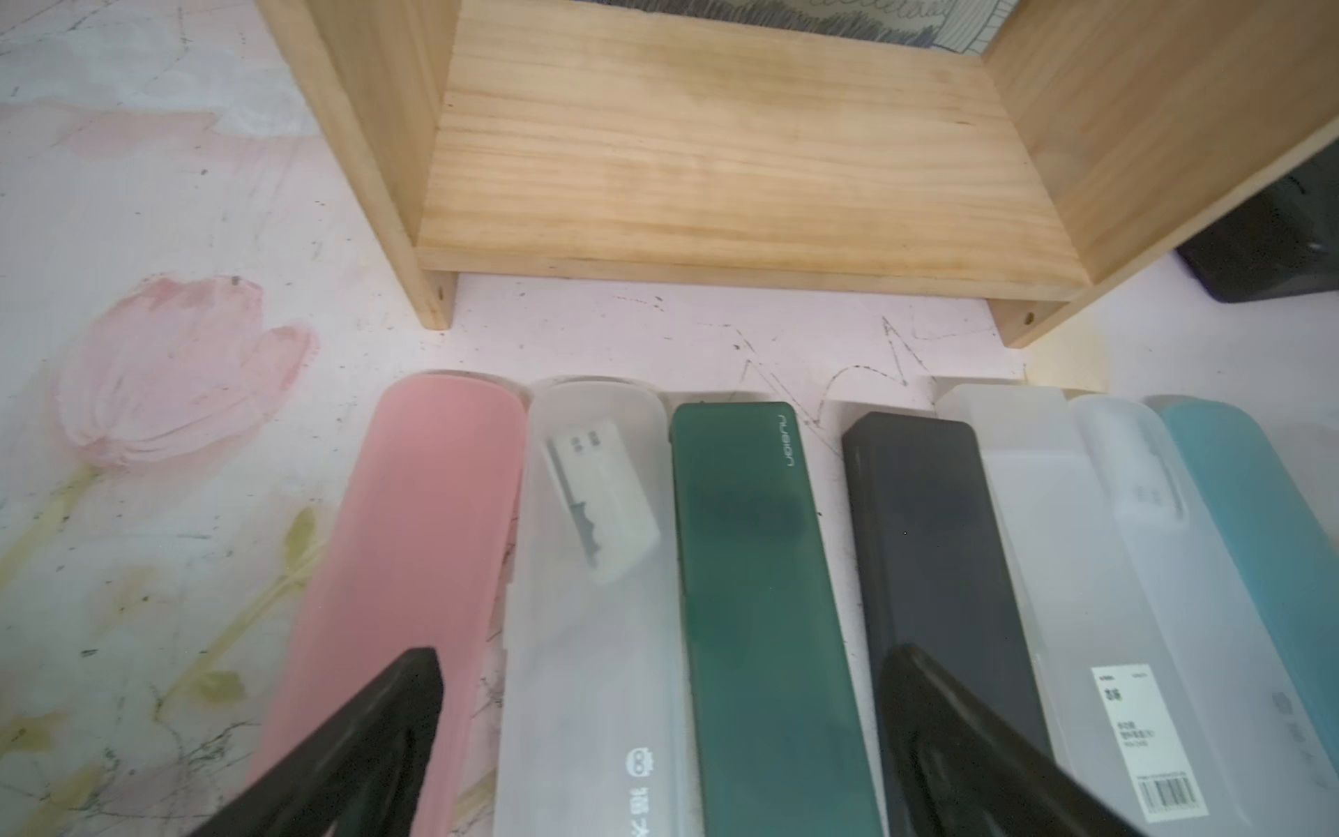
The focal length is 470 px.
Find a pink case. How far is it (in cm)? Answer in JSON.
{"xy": [402, 588], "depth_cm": 20.3}
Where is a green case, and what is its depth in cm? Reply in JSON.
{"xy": [788, 782], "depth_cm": 19.2}
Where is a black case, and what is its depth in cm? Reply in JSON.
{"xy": [936, 591], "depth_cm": 23.2}
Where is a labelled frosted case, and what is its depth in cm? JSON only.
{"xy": [593, 759], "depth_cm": 20.4}
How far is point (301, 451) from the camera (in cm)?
23.7
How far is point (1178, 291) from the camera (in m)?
0.383
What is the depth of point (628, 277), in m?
0.243
